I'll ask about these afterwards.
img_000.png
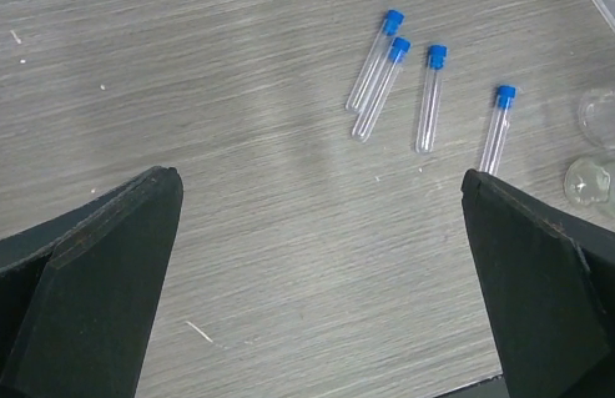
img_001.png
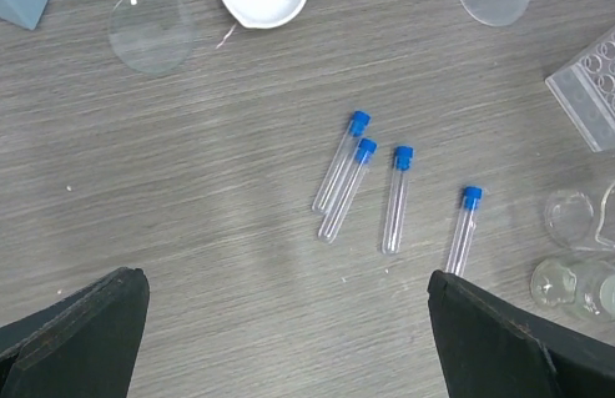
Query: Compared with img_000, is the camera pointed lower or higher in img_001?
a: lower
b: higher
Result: b: higher
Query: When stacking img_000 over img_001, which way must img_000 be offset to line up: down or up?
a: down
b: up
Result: a: down
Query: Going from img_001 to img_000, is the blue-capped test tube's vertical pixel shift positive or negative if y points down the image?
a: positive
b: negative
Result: b: negative
